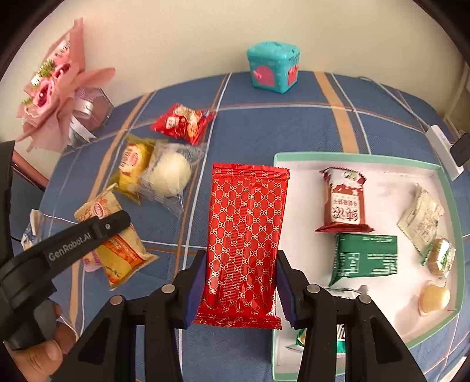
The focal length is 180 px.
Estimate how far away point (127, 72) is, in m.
0.31
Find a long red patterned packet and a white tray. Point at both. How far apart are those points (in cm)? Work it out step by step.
Long red patterned packet: pixel (247, 212), depth ~ 10.7 cm
White tray: pixel (352, 157), depth ~ 17.6 cm
Gap in the image plane ~ 14.3 cm
Depth gap = 17.6 - 10.7 = 6.9 cm
Distance = sqrt(gap in the image plane**2 + depth gap**2) = sqrt(14.3**2 + 6.9**2) = 15.9 cm
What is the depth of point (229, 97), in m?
0.29
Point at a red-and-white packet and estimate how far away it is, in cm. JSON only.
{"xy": [344, 200], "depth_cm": 16.0}
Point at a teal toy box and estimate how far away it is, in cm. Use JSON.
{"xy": [273, 70], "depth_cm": 23.6}
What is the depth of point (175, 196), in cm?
20.7
